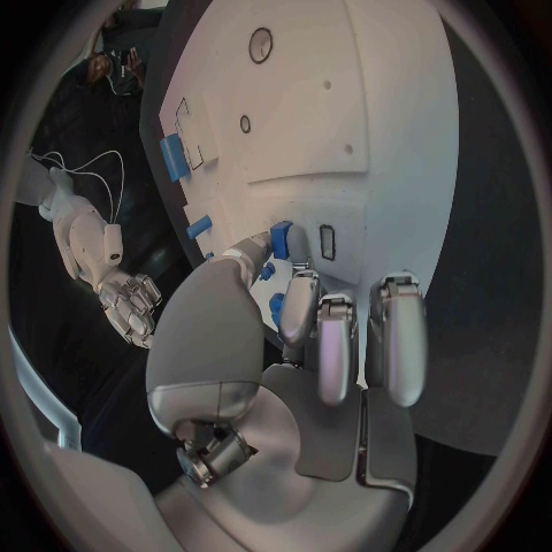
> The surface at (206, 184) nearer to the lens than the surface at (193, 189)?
yes
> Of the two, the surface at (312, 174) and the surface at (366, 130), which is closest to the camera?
the surface at (366, 130)
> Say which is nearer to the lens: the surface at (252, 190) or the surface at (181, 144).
the surface at (252, 190)
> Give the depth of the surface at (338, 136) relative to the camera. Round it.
roughly 8 centimetres
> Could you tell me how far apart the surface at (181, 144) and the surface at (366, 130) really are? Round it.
roughly 25 centimetres
